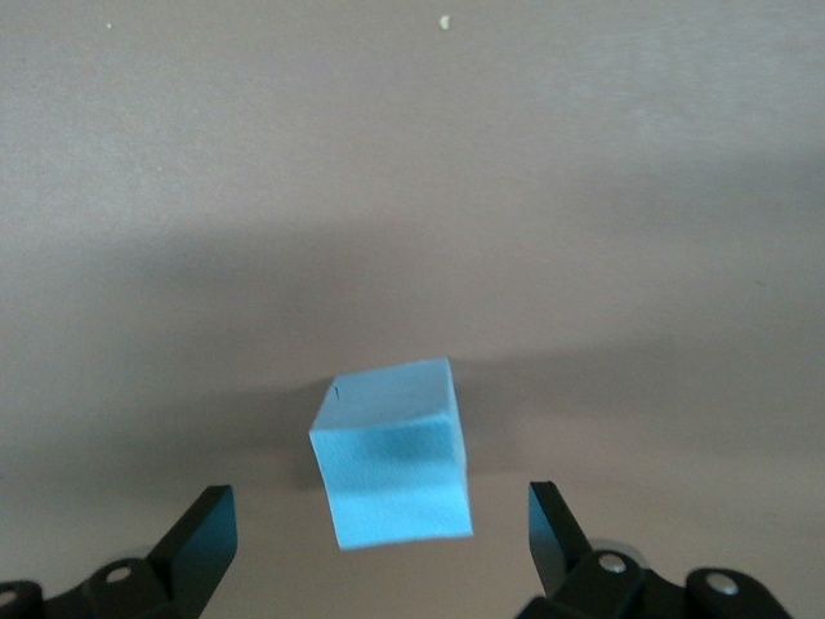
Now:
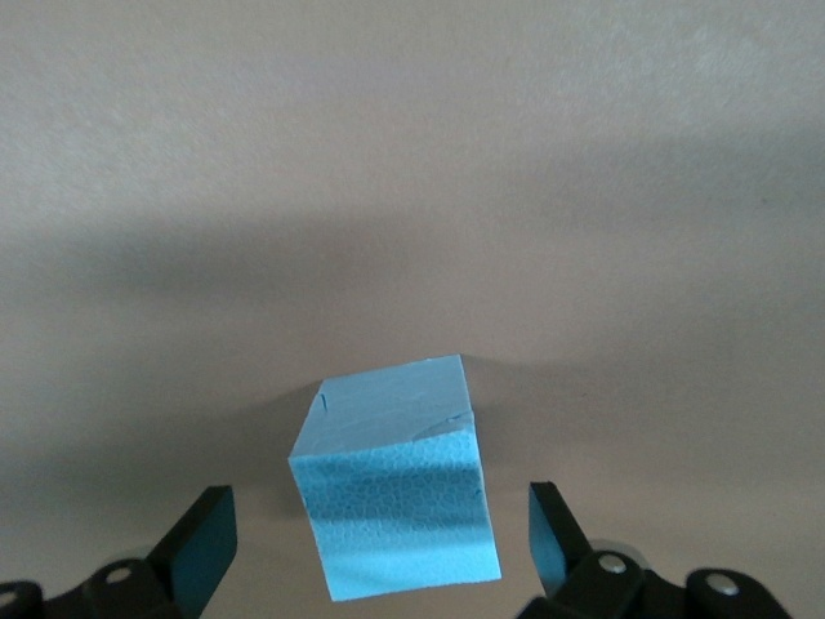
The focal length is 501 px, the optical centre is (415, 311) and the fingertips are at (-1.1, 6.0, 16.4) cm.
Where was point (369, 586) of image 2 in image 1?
[370, 538]
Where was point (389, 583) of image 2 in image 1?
[386, 536]
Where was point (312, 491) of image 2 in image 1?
[326, 458]
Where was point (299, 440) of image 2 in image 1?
[317, 419]
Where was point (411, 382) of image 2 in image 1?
[407, 378]
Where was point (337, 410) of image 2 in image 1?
[347, 398]
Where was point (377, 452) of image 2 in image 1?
[377, 429]
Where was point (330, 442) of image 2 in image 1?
[342, 422]
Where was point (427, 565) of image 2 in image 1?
[415, 521]
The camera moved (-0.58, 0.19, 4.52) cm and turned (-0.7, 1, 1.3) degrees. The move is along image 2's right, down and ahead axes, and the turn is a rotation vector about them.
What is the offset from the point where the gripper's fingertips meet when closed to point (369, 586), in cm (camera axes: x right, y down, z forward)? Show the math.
In image 1: (370, 538)
Lens distortion: small
Without the rotation = (370, 538) rotated by (0.7, -1, -1.3) degrees = (367, 532)
Disparity in y = 532 - 586 = -54 px
Pixels from centre = 532 - 311 = 221 px
Depth = (focal length · move down - pixels from centre · move ahead) / disparity = (501 · 0.19 - 221 · 4.52) / (-54) = (95.19 - 998.92) / (-54) = -903.73 / (-54) = 16.7 cm
Right of the camera = (x - centre x) · depth / focal length = (369 - 415) · 16.7 / 501 = -1.5 cm
Down from the camera = (y - centre y) · depth / focal length = (586 - 311) · 16.7 / 501 = 9.2 cm
From the fingertips = (right, down, depth) - fingertips = (-1.5, 9.2, 16.7) - (-1.1, 6.0, 16.4) = (-0.4, 3.2, 0.3) cm
Would closing now pinch that exact spot? no
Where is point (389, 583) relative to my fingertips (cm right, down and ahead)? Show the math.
In image 1: (386, 536)
Lens distortion: small
Without the rotation = (386, 536) rotated by (0.7, -1, -1.3) degrees = (382, 530)
Disparity in y = 530 - 583 = -53 px
Pixels from centre = 530 - 311 = 219 px
Depth = (focal length · move down - pixels from centre · move ahead) / disparity = (501 · 0.19 - 219 · 4.52) / (-53) = (95.19 - 989.88) / (-53) = -894.69 / (-53) = 16.9 cm
Right of the camera = (x - centre x) · depth / focal length = (389 - 415) · 16.9 / 501 = -0.9 cm
Down from the camera = (y - centre y) · depth / focal length = (583 - 311) · 16.9 / 501 = 9.2 cm
From the fingertips = (right, down, depth) - fingertips = (-0.9, 9.2, 16.9) - (-1.1, 6.0, 16.4) = (0.2, 3.2, 0.5) cm
Would closing now pinch that exact spot? no
